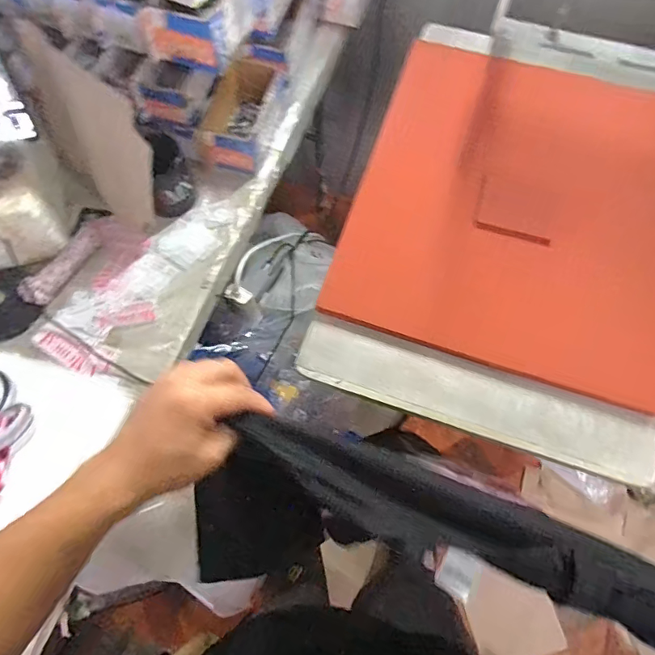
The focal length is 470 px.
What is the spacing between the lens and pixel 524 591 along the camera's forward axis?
4.140 ft

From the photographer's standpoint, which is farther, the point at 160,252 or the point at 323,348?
the point at 160,252

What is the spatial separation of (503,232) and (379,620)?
50.0cm

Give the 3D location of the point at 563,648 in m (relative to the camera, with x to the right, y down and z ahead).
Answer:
(0.589, 0.801, 1.186)

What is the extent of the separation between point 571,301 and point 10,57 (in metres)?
0.838

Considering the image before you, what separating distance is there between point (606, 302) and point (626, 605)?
359 millimetres

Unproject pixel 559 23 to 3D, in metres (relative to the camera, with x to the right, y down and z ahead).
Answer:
(0.423, -0.554, 0.865)

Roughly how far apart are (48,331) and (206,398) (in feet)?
1.515

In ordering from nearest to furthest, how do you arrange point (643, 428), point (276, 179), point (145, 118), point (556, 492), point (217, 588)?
point (643, 428) → point (145, 118) → point (276, 179) → point (217, 588) → point (556, 492)

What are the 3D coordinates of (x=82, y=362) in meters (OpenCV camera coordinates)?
(-0.348, 0.050, 0.674)

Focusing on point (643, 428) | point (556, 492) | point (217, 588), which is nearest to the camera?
point (643, 428)

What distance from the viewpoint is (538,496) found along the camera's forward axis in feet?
4.350

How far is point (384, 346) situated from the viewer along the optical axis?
54.1 centimetres

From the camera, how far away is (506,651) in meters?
1.231

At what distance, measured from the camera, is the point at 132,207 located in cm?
75.2

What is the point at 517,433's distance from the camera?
0.517 meters

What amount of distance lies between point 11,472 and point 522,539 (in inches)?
24.09

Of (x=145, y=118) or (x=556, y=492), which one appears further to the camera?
(x=556, y=492)

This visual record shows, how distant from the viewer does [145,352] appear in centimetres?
67.1

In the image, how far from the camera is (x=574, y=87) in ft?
2.113

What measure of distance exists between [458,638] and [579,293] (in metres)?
0.427

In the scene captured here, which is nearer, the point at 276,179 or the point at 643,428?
the point at 643,428

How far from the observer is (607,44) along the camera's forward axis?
870 millimetres
